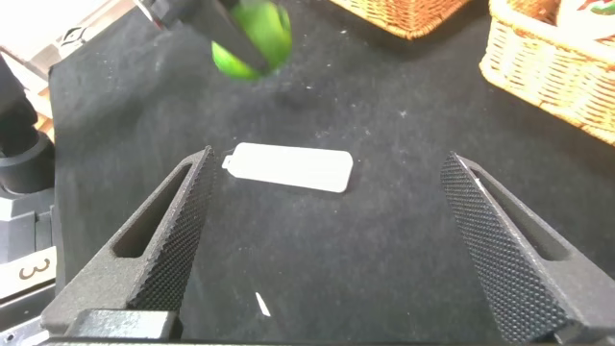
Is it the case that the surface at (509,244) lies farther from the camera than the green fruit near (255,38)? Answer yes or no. no
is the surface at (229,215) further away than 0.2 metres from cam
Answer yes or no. yes
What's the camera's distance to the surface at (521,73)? 24.7 centimetres
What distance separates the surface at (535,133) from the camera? 24.5 centimetres
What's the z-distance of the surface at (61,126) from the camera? 51.7 centimetres
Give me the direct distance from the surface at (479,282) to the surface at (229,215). 22.0 centimetres
